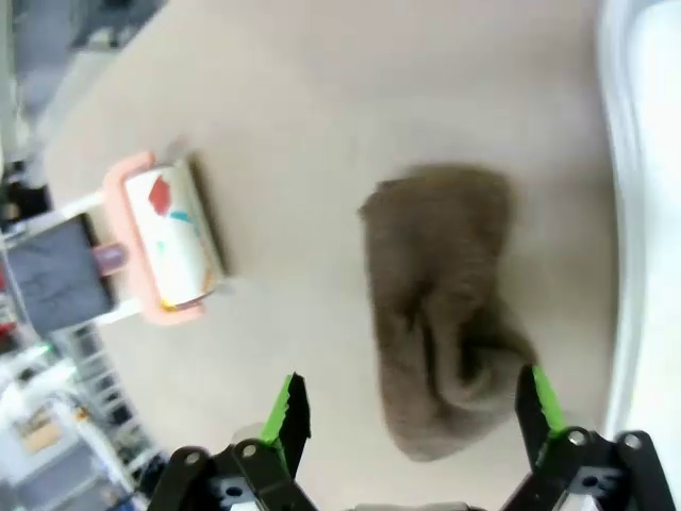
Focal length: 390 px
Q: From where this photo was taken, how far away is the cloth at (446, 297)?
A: 179 mm
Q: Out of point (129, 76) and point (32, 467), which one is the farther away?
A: point (32, 467)
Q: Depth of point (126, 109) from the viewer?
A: 335 mm
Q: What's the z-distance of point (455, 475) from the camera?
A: 260 mm
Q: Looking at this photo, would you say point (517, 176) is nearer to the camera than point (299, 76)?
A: yes
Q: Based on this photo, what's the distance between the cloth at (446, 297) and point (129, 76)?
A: 354 mm
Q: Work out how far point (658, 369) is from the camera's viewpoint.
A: 151 mm
